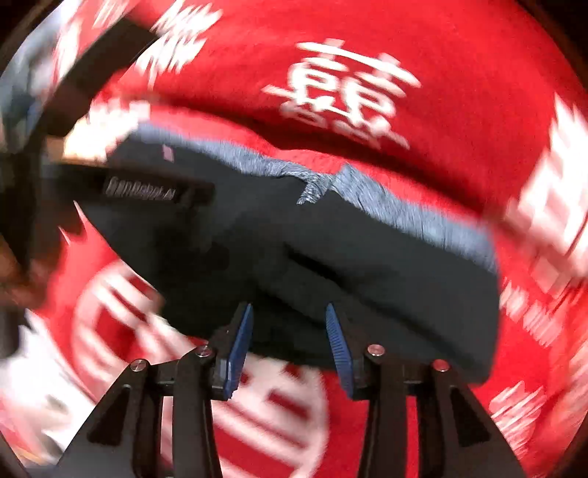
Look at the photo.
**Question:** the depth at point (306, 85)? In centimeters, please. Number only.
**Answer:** 22.7

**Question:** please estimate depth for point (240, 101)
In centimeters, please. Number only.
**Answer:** 27.0

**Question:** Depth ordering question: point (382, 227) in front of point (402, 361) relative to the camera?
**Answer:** No

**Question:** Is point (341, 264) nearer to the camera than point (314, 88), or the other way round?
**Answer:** point (341, 264)

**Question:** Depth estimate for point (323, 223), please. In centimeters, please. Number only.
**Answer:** 20.7

